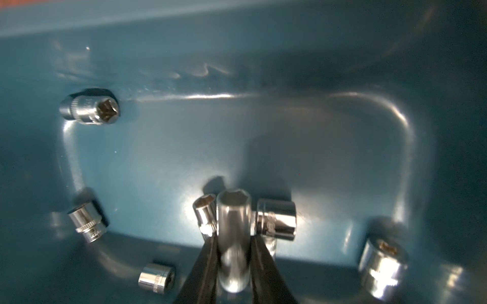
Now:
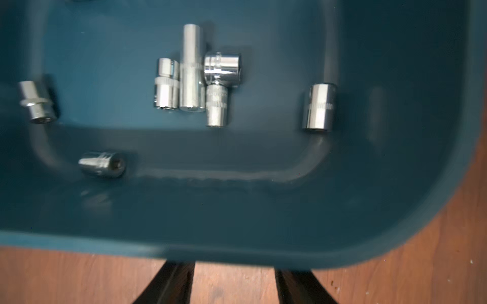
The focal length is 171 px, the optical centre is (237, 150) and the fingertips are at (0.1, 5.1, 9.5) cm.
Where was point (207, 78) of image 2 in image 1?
[257, 231]
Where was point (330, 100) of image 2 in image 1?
[396, 276]
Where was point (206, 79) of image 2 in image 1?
[256, 231]
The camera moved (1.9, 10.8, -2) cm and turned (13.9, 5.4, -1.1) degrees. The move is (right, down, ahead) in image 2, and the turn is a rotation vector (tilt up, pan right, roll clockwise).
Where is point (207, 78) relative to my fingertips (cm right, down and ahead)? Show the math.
Match in image 1: (257, 231)
Lens distortion: small
Corrected for the turn = (257, 231) rotated by (-13.9, -5.4, 1.1) degrees = (240, 289)
Parallax in y = 289 − 78 = 211 px
Pixels from centre = 289 − 150 = 139 px
Depth = (focal length × move down − pixels from centre × move ahead) / parallax = (171 × 10.8 − 139 × (-2)) / 211 = (1846.8 − (-278)) / 211 = 2124.8 / 211 = 10.1 cm
Right of the camera ≈ -1.8 cm
Down from the camera ≈ -4.0 cm
Offset = (right, down, depth) − fingertips = (-1.8, -4.0, 10.1) − (0.1, 5.1, 9.5) = (-1.9, -9.1, 0.6) cm
Between the fingers? no
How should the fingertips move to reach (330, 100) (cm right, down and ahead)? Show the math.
Match in image 1: (396, 276)
Lens distortion: small
Corrected for the turn = (396, 276) rotated by (-13.9, -5.4, 1.1) degrees = (398, 342)
Parallax in y = 342 − 100 = 242 px
Pixels from centre = 342 − 150 = 192 px
Depth = (focal length × move down − pixels from centre × move ahead) / parallax = (171 × 10.8 − 192 × (-2)) / 242 = (1846.8 − (-384)) / 242 = 2230.8 / 242 = 9.2 cm
Right of the camera ≈ 5.0 cm
Down from the camera ≈ -2.5 cm
Offset = (right, down, depth) − fingertips = (5.0, -2.5, 9.2) − (0.1, 5.1, 9.5) = (4.9, -7.6, -0.3) cm
Between the fingers? no
